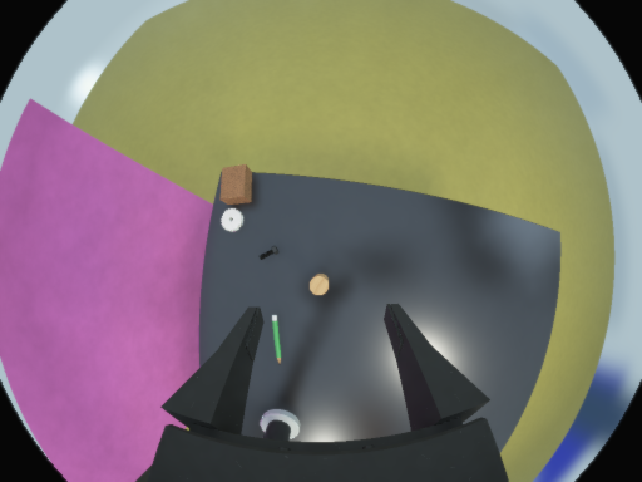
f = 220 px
### Work out how far the bolt at pixel [268, 252] is from the camera's viewpoint.
Roughly 40.1 centimeters from the viewpoint.

### Would you say the pen at pixel [276, 338] is behind the cylinder at pixel [319, 284], depth-wise, from the camera's view? Return a boolean.
true

### Tell me which of pixel [149, 121] and pixel [363, 216] sits nearer to the lens.
That would be pixel [363, 216].

### How far into the scene is the box at pixel [236, 185], counting from the camera?
Close to 38.6 centimeters.

### The pen at pixel [276, 338] to the gear at pixel [228, 220], how far?
Straight line: 25.2 centimeters.

### Where along the depth axis is the gear at pixel [228, 220], counting from the camera?
Close to 41.0 centimeters.

